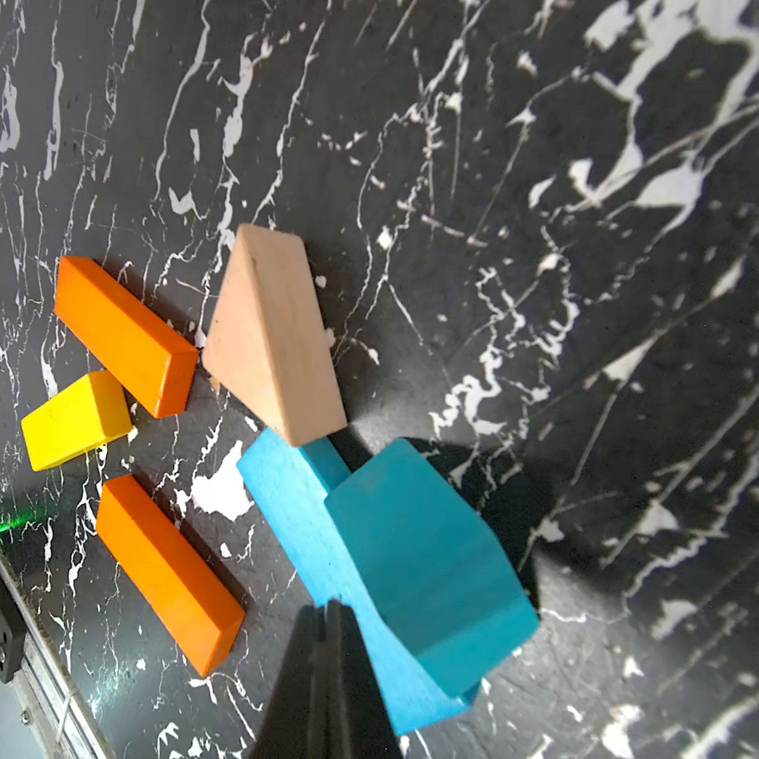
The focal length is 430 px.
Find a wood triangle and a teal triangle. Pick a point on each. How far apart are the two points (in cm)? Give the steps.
Wood triangle: at (272, 336), depth ≈ 11.3 cm
Teal triangle: at (424, 552), depth ≈ 9.3 cm
Difference in the image plane ≈ 5.9 cm
Depth difference = 11.3 - 9.3 = 2.0 cm
Total distance = √(difference in the image plane² + depth difference²) = √(5.9² + 2.0²) = 6.2 cm
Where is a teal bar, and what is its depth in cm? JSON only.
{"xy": [286, 486], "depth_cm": 13.2}
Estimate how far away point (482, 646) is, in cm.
10.0
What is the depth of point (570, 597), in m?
0.10
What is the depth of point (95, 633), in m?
0.26
